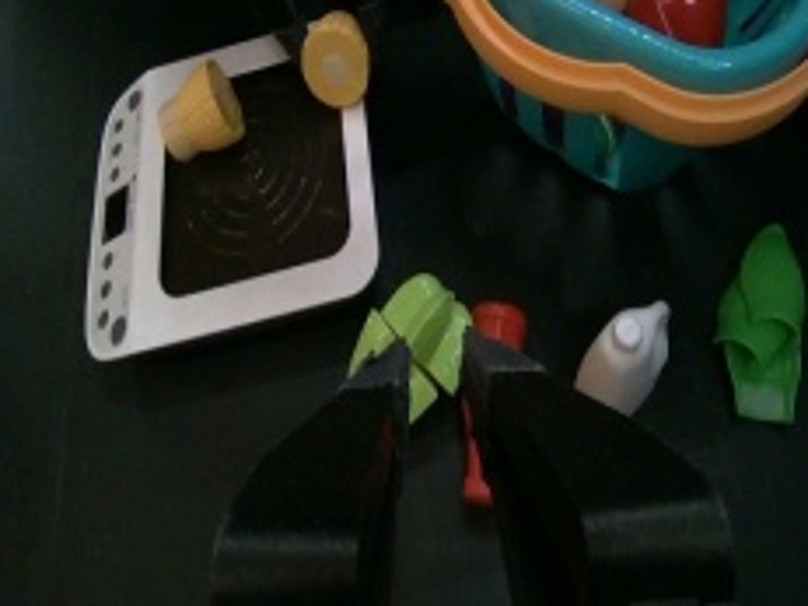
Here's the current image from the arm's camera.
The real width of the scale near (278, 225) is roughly 18 cm.
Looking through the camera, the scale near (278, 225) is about 31 cm away.
